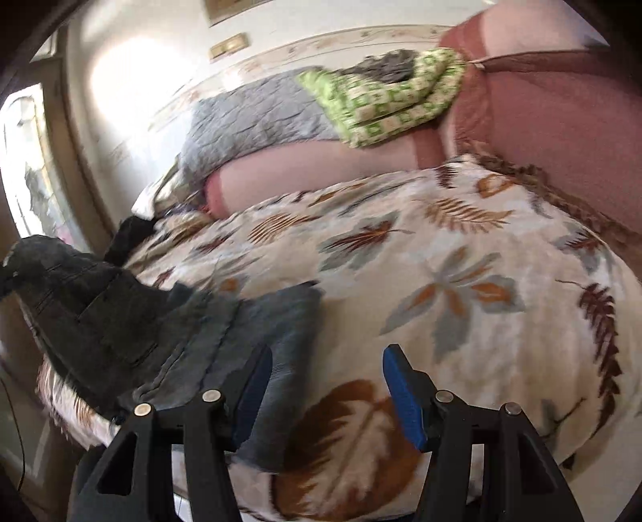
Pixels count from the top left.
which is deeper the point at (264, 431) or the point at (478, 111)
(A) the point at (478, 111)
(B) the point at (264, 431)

A

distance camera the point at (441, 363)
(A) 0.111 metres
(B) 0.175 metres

B

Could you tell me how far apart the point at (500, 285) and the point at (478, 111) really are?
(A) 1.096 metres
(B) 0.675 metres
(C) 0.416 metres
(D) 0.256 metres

B

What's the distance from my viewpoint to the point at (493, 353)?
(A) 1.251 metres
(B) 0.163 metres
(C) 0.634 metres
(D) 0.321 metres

B

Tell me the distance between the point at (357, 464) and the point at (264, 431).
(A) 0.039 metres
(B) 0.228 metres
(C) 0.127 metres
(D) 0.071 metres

D

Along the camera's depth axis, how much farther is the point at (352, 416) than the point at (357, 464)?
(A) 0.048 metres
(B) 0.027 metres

B

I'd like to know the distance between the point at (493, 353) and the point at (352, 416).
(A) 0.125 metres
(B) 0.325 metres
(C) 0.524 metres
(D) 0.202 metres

A

